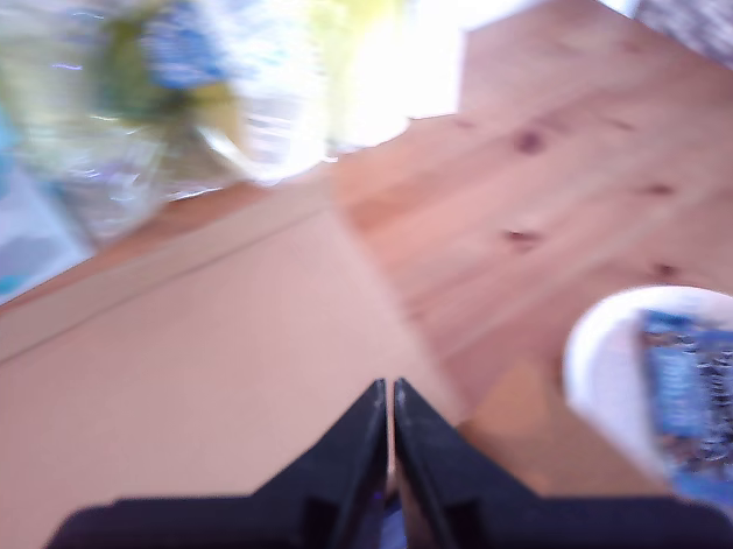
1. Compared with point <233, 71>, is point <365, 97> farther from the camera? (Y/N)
Y
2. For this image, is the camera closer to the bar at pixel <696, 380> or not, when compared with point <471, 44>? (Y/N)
Y
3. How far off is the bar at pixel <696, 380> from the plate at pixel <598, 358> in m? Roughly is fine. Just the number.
0.06
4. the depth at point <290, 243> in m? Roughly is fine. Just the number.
0.28
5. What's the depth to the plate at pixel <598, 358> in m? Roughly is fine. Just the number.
0.39
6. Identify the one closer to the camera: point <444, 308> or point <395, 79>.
point <444, 308>
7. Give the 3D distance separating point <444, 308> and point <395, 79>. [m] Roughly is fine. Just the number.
0.25
